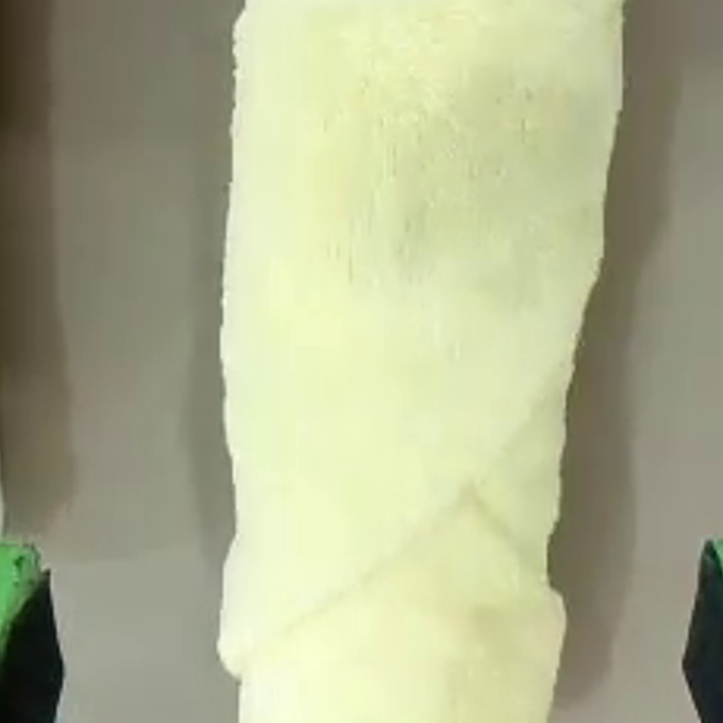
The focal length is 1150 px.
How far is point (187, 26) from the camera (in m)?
0.291
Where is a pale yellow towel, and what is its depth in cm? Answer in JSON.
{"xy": [413, 293], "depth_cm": 21.6}
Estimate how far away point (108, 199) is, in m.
0.310
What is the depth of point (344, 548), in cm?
22.8
